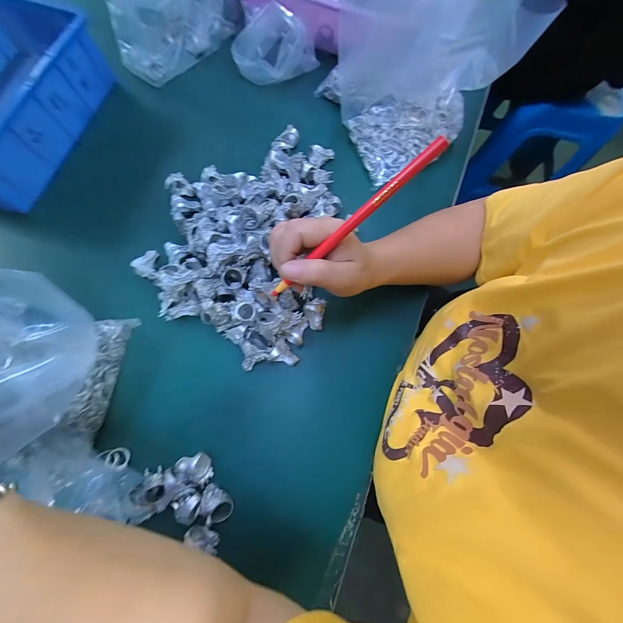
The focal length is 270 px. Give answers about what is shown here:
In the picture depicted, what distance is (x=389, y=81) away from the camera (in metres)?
0.364

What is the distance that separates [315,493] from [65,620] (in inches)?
8.54

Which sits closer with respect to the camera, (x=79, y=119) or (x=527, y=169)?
(x=79, y=119)

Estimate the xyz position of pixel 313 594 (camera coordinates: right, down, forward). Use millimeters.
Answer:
(2, 288, 271)

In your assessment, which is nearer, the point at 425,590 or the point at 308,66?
the point at 425,590

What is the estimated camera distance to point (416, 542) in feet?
0.507

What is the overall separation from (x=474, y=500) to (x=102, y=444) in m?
0.364

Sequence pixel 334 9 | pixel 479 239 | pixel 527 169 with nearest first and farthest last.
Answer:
pixel 479 239 → pixel 334 9 → pixel 527 169

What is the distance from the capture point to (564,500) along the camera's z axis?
0.120 m

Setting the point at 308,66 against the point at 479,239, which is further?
the point at 308,66

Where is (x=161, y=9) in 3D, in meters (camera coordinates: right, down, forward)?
(-0.237, -0.477, 0.420)

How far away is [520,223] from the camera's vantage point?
243 millimetres

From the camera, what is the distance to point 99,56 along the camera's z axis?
1.351ft

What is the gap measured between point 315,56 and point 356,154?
188 mm

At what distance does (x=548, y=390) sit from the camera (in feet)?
0.518

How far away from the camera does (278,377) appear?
1.081 feet

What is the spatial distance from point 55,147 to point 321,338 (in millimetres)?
473

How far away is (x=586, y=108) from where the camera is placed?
67.6 cm

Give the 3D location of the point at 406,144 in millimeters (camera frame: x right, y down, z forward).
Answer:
(134, -236, 376)

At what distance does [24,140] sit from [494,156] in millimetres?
1102

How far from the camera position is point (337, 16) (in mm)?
376

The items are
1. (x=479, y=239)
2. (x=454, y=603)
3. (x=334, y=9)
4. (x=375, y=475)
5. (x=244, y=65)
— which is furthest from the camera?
(x=244, y=65)

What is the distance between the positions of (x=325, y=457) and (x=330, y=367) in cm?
10.3
